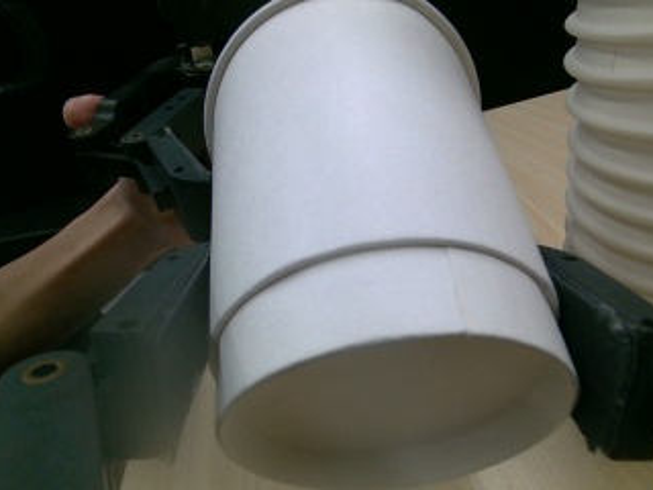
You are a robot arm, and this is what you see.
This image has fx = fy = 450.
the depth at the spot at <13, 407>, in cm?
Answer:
5.2 centimeters.
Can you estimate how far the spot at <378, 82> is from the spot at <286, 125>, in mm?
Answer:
17 millimeters.
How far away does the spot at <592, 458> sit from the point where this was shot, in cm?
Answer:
15.5 centimeters.
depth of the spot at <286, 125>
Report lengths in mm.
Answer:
72 millimeters.
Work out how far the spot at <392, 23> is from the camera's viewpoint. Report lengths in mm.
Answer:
86 millimeters.
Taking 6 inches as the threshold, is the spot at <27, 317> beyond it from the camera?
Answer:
Yep.
